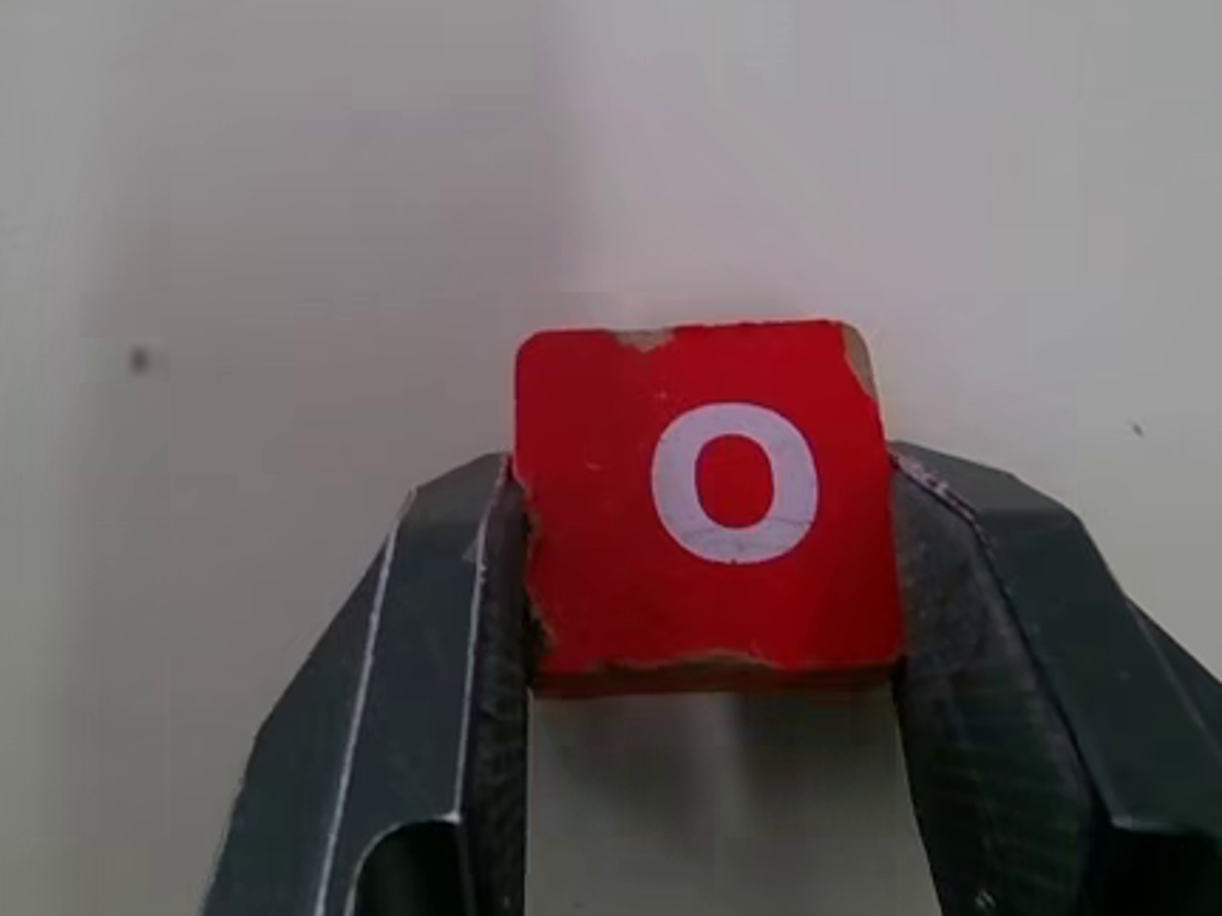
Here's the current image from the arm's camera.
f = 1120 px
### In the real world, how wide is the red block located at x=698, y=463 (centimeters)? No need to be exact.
3 cm

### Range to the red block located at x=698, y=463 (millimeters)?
96 mm

